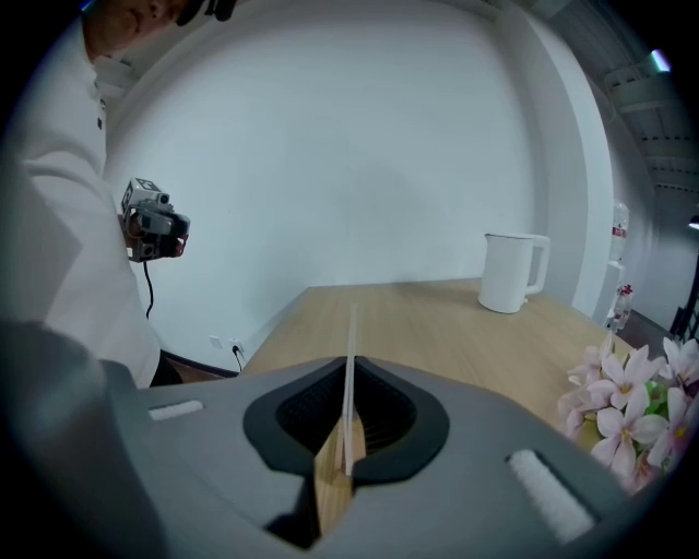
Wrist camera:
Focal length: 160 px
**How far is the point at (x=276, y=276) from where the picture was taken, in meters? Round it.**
Roughly 0.70 meters from the viewpoint.

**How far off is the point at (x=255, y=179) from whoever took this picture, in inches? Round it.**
I'd say 23 inches.

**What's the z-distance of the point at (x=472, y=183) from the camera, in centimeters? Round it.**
The point at (x=472, y=183) sits about 52 centimeters away.

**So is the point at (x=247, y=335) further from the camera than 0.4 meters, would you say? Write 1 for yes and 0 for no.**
1

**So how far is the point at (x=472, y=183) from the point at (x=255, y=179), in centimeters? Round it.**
Around 89 centimeters.

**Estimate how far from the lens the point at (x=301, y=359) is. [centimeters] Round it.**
That's 31 centimeters.

